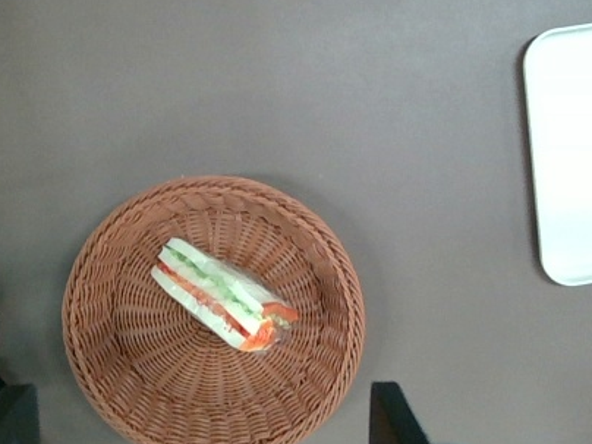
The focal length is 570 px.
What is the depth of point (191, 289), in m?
0.527
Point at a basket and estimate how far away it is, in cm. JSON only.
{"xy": [104, 355], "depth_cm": 57.6}
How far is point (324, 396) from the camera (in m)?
0.569
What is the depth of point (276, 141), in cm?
58.6
